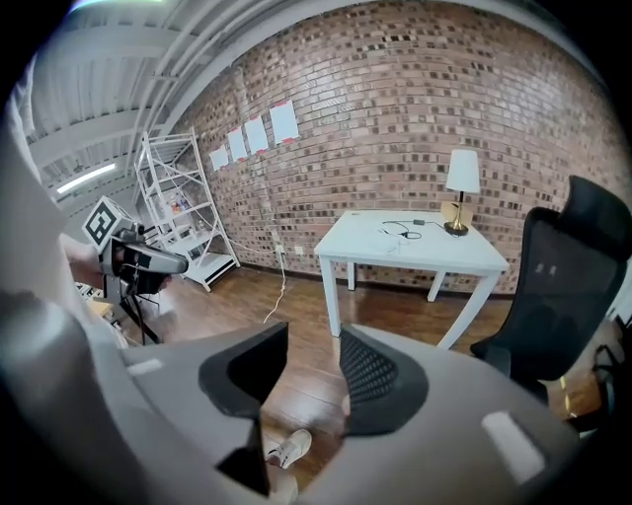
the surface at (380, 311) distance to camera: 1121 mm
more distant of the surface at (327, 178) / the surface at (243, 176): the surface at (243, 176)
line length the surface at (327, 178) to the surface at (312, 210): 295 mm
